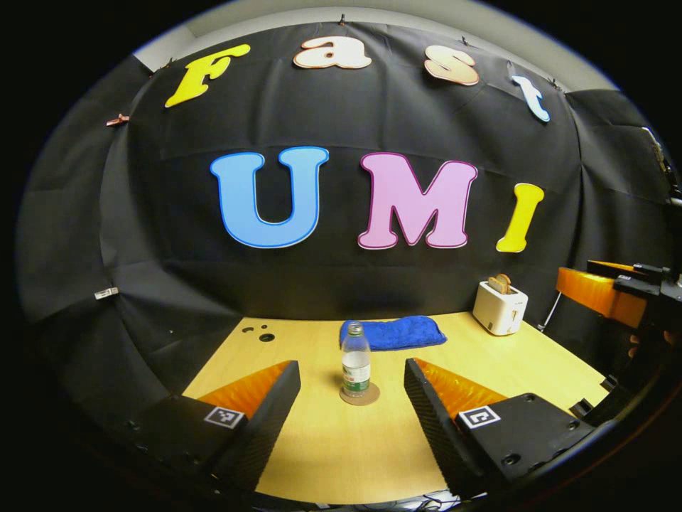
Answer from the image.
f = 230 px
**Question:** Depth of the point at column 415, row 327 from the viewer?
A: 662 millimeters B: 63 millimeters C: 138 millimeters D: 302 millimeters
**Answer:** A

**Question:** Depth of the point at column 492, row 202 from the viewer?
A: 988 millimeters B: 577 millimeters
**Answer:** B

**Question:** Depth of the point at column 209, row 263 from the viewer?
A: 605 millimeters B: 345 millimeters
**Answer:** A

